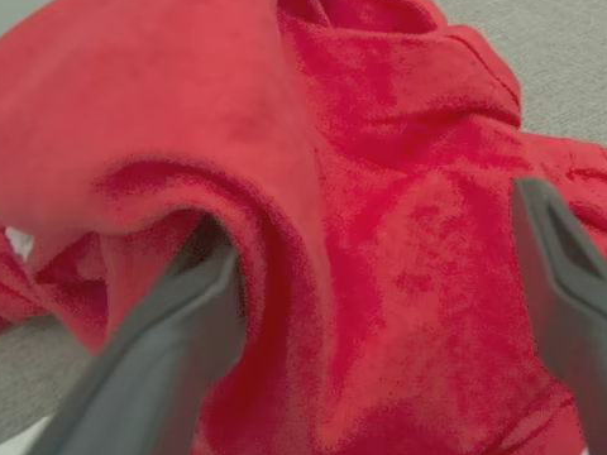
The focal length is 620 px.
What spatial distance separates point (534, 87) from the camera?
0.973ft

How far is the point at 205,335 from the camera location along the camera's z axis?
8.7 centimetres

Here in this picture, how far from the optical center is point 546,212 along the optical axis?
9.4 cm

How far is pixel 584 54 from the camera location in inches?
12.48

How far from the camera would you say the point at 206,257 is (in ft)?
0.308
